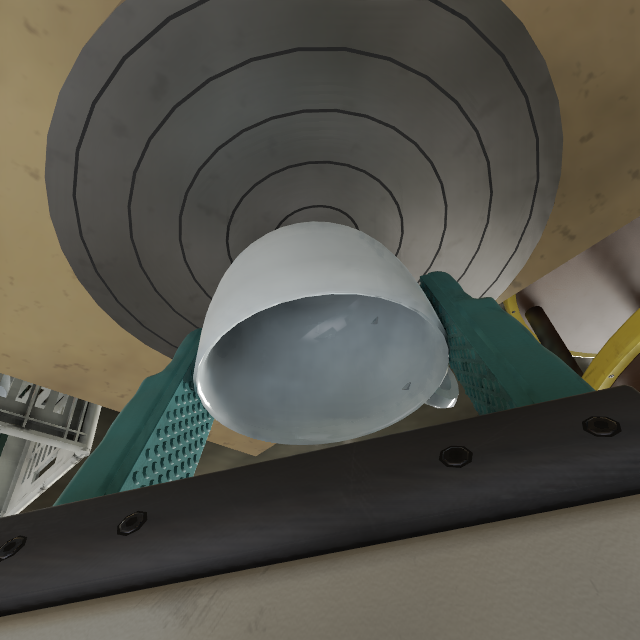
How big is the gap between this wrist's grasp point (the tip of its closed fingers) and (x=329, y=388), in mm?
29

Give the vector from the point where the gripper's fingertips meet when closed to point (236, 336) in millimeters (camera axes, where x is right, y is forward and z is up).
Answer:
(-34, -2, -4)

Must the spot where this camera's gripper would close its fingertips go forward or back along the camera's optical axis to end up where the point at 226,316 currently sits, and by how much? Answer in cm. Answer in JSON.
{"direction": "back", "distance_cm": 5.6}

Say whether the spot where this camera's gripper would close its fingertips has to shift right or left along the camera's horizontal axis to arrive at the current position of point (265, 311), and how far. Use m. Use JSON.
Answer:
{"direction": "left", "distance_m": 0.024}

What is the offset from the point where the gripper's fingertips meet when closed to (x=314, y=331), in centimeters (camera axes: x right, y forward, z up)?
(-0.3, 2.0, -0.2)

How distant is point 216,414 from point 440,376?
0.080m

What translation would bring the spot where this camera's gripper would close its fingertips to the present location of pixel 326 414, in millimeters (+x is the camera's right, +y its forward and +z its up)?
(2, 4, -36)

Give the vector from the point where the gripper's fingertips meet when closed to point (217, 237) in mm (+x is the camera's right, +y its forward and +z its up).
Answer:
(-45, 13, 39)

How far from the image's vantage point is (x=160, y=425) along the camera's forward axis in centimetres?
12.3

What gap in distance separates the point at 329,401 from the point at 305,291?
83 millimetres

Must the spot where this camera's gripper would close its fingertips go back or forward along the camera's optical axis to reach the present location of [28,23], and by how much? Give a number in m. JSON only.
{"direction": "forward", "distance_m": 0.037}

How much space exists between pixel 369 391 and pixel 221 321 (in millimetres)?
82

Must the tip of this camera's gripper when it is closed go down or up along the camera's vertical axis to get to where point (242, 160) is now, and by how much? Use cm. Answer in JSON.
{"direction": "up", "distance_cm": 6.5}

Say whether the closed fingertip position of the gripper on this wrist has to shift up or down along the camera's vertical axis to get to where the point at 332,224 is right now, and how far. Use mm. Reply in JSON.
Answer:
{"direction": "up", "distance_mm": 36}

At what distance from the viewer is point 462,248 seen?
0.721ft

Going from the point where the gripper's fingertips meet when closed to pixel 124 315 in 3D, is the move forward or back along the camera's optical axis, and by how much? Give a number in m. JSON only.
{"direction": "forward", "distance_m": 0.041}

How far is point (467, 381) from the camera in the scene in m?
0.130

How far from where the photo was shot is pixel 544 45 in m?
0.257

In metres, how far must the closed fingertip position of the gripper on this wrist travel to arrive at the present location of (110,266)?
0.100

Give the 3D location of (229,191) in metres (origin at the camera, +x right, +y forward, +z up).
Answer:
(-0.037, 0.184, 0.052)
